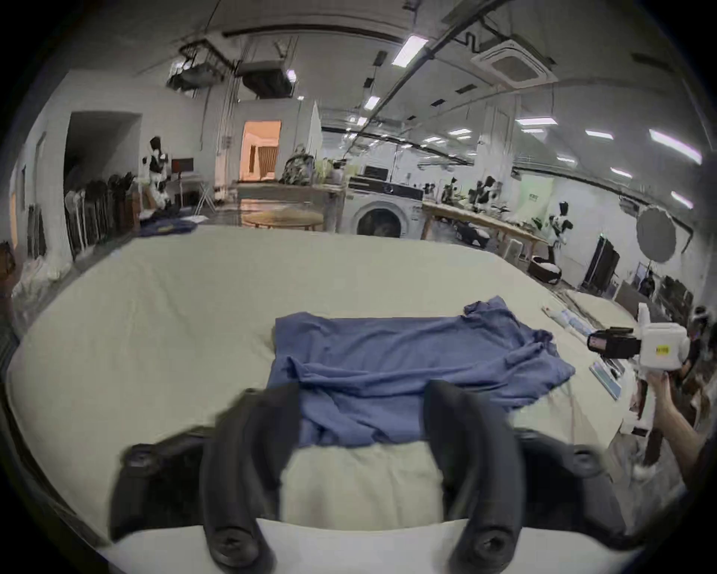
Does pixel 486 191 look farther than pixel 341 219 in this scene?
Yes

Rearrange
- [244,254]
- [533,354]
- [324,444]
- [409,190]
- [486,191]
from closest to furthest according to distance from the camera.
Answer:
1. [324,444]
2. [533,354]
3. [244,254]
4. [409,190]
5. [486,191]

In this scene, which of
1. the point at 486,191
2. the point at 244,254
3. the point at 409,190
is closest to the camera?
the point at 244,254

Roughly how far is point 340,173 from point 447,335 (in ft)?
19.977

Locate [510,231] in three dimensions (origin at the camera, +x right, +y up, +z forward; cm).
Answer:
(149.3, 55.8, 171.1)

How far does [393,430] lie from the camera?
23.5cm

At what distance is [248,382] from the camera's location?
0.260 metres

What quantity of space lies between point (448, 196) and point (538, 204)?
3067 millimetres

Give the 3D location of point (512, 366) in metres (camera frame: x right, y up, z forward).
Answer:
(0.308, -0.159, 0.335)

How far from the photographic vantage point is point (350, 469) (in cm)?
18.6

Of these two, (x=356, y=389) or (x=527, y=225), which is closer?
(x=356, y=389)

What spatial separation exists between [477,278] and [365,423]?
0.731 meters

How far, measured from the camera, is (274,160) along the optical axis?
5.271m

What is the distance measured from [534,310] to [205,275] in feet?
3.449

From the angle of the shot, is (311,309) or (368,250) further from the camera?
(368,250)

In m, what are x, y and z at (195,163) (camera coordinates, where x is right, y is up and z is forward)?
(-4.371, 3.333, 3.932)

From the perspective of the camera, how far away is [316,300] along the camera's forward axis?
18.56 inches

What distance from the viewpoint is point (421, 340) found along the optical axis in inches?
15.78

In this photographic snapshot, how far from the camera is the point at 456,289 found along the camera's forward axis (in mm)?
639

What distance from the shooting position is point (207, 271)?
48.5 centimetres

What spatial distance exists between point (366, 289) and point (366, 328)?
6.54 inches

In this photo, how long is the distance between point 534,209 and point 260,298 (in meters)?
5.681

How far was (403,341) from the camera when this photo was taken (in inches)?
15.41
